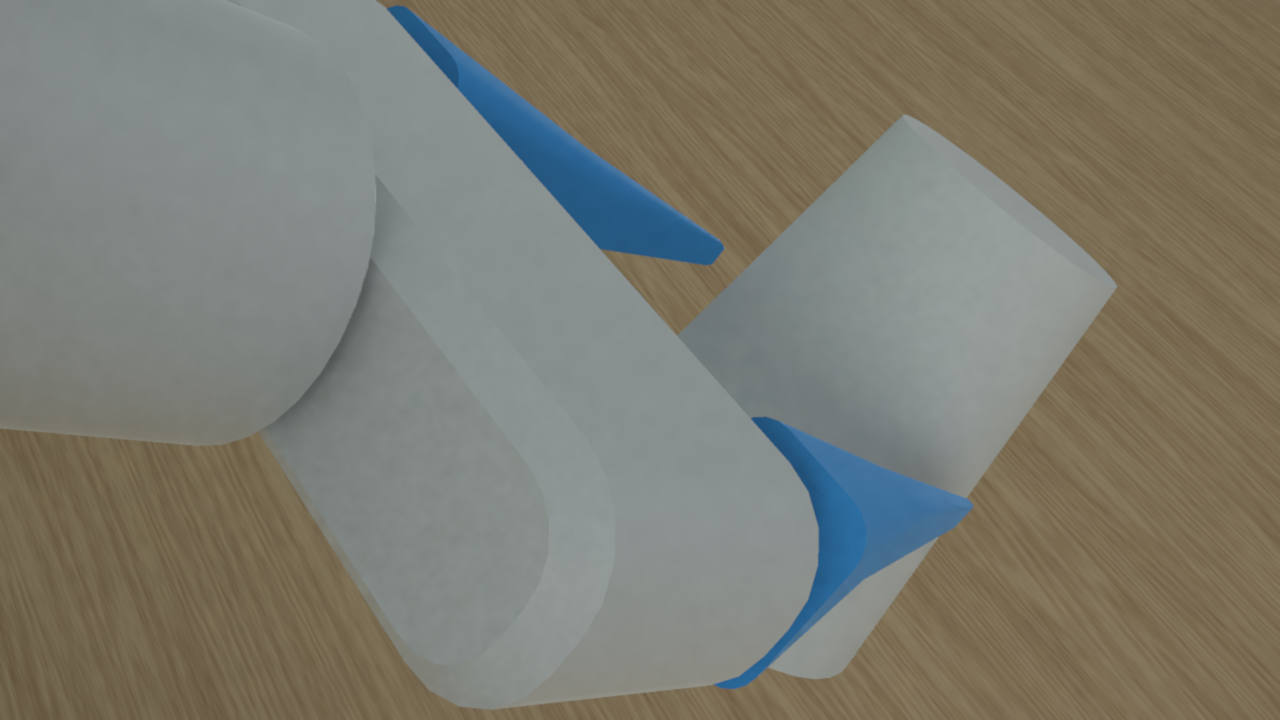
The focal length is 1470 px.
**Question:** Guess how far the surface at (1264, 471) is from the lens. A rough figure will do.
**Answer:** 1.9 meters

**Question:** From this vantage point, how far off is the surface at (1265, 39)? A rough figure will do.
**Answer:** 2.8 meters

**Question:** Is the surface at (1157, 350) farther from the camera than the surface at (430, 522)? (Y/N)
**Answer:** Y

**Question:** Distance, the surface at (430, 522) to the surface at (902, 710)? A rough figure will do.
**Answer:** 1.4 meters

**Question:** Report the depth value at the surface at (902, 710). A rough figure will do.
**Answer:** 1.5 meters

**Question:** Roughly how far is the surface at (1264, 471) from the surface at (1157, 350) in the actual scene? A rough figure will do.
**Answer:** 0.2 meters

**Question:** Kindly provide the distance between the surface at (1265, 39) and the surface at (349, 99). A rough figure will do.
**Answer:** 2.9 meters

